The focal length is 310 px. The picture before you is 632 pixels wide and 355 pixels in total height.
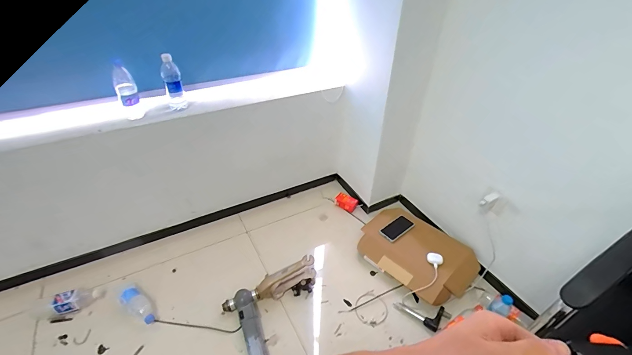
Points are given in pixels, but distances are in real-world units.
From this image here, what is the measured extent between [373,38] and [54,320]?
5.465ft

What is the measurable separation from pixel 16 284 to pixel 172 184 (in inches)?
24.72

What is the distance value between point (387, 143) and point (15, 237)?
57.02 inches

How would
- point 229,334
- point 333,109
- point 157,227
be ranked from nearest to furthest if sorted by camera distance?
point 229,334 < point 157,227 < point 333,109

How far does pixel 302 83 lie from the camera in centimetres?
142.7

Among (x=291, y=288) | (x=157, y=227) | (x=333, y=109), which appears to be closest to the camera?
(x=291, y=288)

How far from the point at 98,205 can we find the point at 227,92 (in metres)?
0.673

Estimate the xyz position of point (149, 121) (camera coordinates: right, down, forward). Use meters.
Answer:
(-0.587, -0.197, 1.090)

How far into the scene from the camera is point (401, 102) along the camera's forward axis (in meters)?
1.238

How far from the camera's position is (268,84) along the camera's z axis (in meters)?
1.378

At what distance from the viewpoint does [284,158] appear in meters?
1.621

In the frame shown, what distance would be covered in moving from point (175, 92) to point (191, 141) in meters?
0.219

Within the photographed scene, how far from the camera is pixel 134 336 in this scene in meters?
1.035

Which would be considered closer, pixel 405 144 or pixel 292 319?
pixel 292 319

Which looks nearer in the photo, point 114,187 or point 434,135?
point 114,187

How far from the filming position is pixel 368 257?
51.11 inches

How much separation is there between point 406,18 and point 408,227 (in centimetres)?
81.8

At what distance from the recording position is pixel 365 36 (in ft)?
4.687

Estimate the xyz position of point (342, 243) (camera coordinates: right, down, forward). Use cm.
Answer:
(12.0, 30.2, 142.1)

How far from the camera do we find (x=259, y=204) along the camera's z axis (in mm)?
1549

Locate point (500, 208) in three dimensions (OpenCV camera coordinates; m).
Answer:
(0.675, 0.113, 1.130)

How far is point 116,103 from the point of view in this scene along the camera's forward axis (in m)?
1.034

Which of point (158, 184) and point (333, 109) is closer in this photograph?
point (158, 184)
